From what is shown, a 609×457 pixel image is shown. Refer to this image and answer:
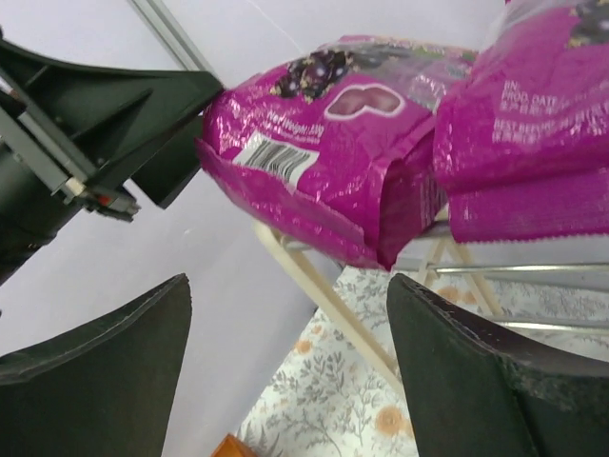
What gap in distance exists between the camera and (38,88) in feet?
0.644

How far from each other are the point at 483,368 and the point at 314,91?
157mm

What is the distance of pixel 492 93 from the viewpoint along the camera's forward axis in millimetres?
123

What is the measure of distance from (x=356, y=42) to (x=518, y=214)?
0.494 ft

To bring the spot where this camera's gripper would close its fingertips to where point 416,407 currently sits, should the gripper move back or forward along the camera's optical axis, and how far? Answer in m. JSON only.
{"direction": "back", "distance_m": 0.033}

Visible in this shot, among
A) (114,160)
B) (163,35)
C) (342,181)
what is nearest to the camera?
(342,181)

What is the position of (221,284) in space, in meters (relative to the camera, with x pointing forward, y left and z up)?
(0.697, 0.143, -0.095)

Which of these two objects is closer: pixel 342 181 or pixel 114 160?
pixel 342 181

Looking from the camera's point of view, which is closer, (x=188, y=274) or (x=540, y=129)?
(x=540, y=129)

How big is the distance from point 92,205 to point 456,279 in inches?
21.74

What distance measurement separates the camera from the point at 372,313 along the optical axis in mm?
683

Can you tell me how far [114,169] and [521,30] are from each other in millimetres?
179

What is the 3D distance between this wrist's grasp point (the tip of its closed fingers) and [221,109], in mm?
110

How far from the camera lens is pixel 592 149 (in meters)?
0.101

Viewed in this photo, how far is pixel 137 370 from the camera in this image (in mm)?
97

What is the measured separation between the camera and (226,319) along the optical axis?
0.705 m

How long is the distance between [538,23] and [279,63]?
455mm

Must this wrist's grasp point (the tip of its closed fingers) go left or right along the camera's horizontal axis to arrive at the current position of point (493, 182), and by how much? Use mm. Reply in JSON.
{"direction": "right", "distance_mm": 60}

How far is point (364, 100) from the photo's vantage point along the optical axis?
182mm

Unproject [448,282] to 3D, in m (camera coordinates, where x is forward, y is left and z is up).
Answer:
(0.638, -0.220, -0.083)

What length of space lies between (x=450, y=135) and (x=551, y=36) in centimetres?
4.4

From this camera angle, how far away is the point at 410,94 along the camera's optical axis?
0.176m

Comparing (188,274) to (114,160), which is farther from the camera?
(188,274)

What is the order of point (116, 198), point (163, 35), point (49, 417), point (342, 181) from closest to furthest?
point (49, 417)
point (342, 181)
point (116, 198)
point (163, 35)

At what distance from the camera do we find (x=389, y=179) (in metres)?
0.157

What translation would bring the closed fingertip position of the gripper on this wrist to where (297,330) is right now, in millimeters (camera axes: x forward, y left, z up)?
(656, 9, -180)

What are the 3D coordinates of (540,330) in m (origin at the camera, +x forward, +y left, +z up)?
(0.498, -0.283, -0.123)
